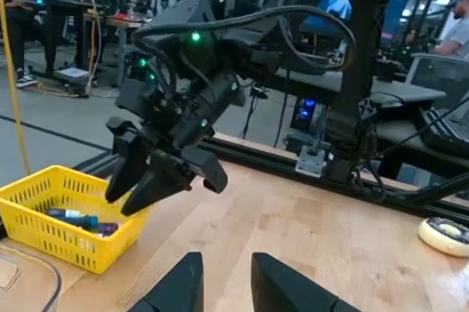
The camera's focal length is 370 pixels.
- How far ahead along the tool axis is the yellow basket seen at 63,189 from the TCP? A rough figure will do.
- 37 cm.
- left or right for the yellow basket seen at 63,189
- Easy: left.
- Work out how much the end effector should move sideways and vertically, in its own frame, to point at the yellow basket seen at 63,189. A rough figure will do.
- Move the gripper 18 cm left and 10 cm down.
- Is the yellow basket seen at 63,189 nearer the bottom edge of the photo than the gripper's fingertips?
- No.
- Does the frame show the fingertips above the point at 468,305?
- Yes.
